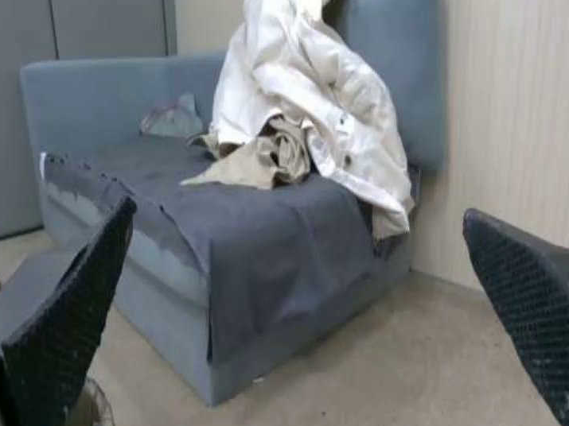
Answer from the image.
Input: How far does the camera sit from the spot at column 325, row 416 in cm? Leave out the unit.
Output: 71
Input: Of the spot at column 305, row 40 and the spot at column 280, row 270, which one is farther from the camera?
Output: spot at column 305, row 40
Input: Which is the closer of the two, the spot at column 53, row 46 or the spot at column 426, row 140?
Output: spot at column 426, row 140
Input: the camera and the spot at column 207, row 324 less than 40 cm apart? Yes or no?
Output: No
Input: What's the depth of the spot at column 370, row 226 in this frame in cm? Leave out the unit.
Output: 91
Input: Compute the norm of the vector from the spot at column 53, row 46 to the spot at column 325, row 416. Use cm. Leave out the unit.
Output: 160
